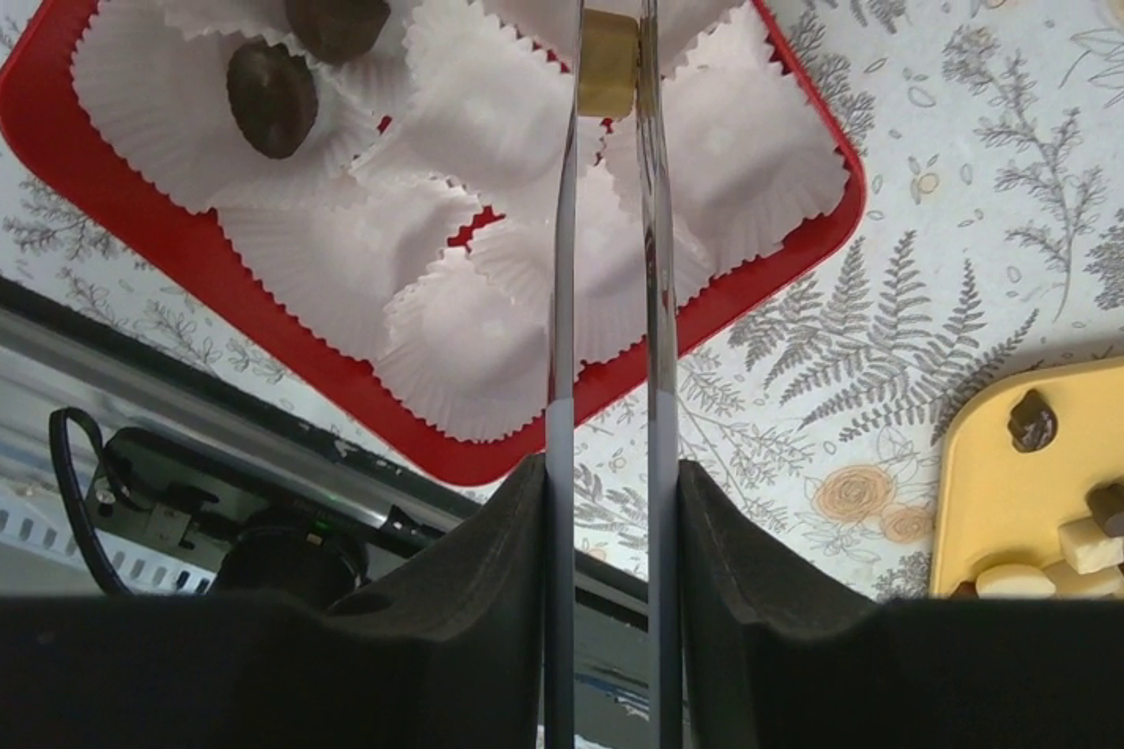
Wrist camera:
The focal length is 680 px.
Q1. In the robot's view, is the chocolate at (268, 79) wider than 6 cm? Return a boolean.
A1. false

Q2. Which way, right or left, should the chocolate at (268, 79) be shifted to be centred horizontally in the image?
A2. right

